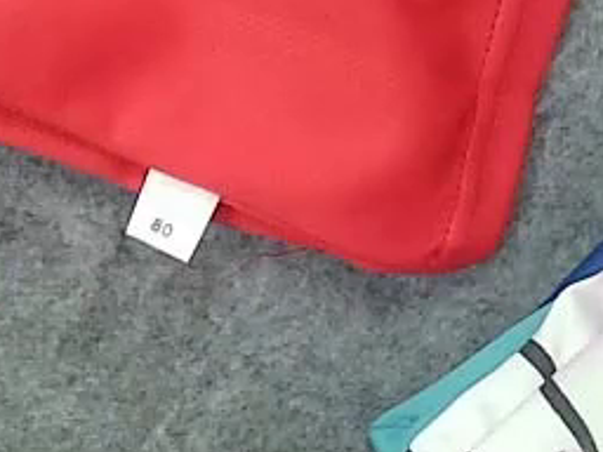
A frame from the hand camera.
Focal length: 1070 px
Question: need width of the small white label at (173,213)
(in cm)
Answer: 1.5 centimeters

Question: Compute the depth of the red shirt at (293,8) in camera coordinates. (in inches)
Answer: 8.6 inches

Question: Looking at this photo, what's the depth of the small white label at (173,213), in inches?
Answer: 9.0 inches

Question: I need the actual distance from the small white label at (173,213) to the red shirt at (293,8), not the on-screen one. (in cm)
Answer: 4.9 centimeters

